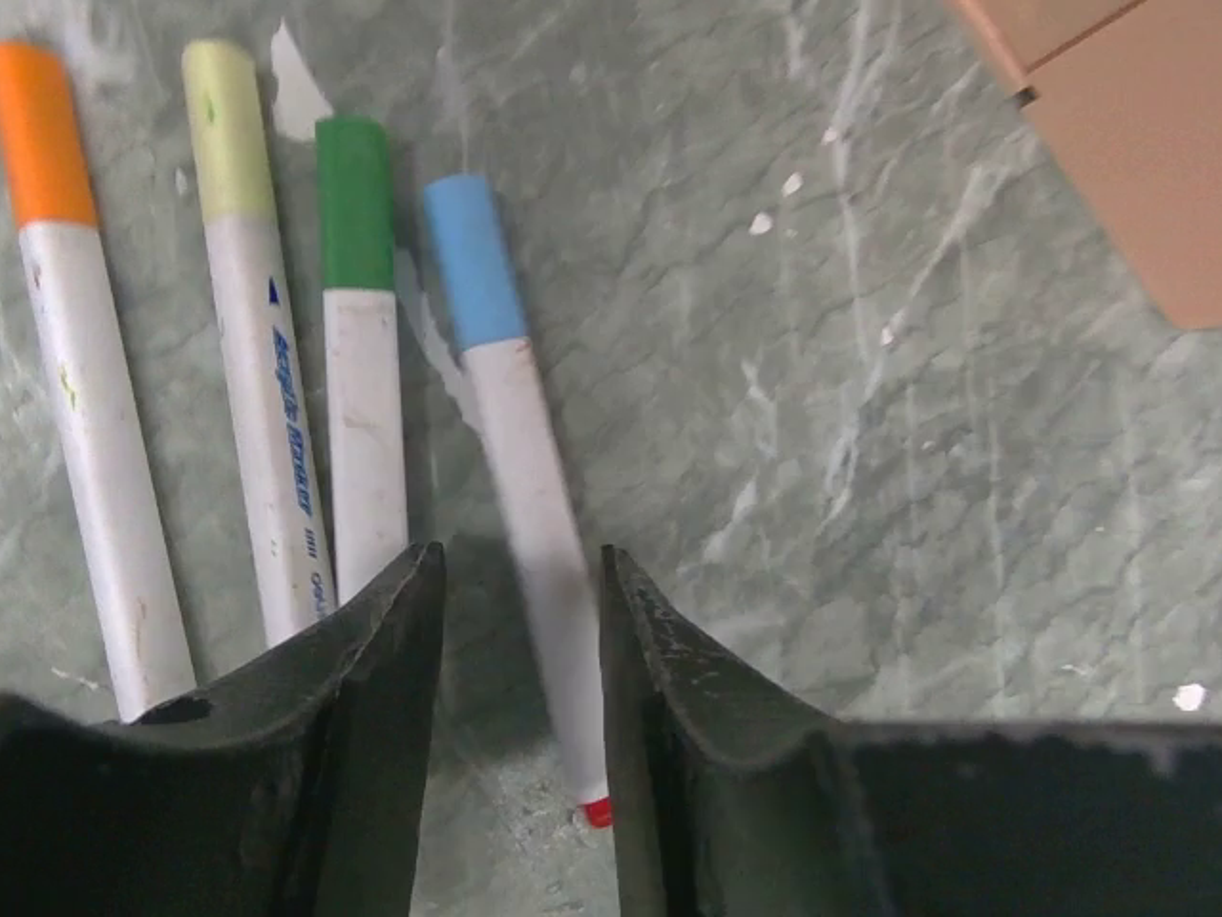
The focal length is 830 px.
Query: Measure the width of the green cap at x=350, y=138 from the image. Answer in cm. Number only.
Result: 1.2
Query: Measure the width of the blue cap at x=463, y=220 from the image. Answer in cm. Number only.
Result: 1.2
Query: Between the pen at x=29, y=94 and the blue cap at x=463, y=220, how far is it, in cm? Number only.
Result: 7.5
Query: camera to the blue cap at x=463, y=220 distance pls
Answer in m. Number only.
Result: 0.149
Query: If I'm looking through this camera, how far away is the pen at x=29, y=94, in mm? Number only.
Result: 137
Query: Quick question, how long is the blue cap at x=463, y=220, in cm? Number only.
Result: 3.1
